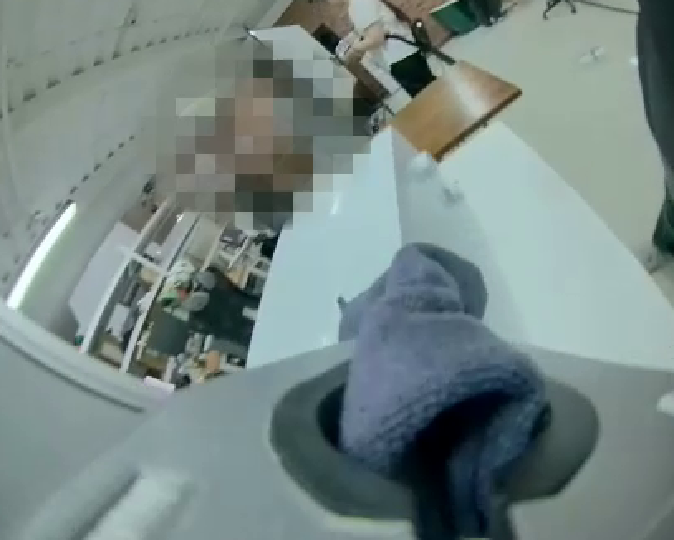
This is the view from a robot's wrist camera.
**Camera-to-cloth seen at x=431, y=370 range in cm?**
6.5

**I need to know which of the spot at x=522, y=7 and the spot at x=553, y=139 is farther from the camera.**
spot at x=522, y=7

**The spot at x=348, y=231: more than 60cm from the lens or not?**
Nope.

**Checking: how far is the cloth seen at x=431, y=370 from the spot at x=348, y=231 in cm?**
21.5

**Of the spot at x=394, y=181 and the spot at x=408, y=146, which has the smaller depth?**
spot at x=394, y=181

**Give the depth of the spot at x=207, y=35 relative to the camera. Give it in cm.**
257.2

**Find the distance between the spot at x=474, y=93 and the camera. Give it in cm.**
60.9

